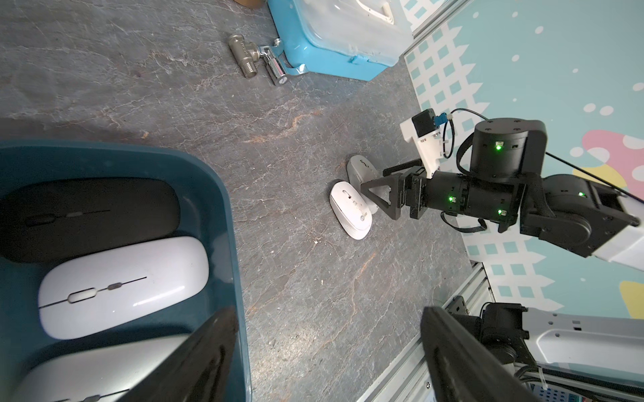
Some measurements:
Q: How big is the gap between the gripper tips and the white mouse at column 110, row 286?
A: The gap between the jaw tips and the white mouse at column 110, row 286 is about 7.5 inches.
